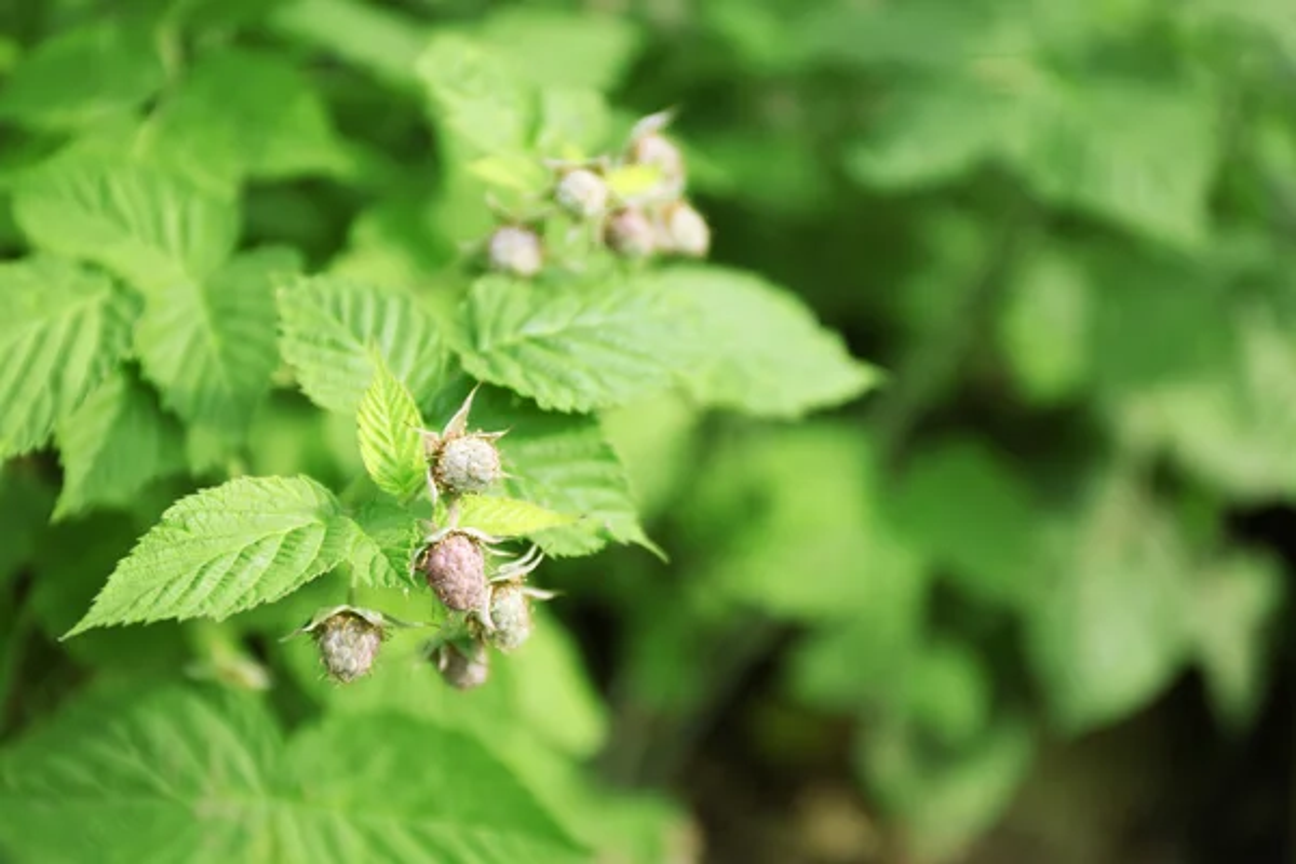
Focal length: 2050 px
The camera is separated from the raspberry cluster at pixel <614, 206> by 43.4 cm.
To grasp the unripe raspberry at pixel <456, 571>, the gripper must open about 1.0 cm.
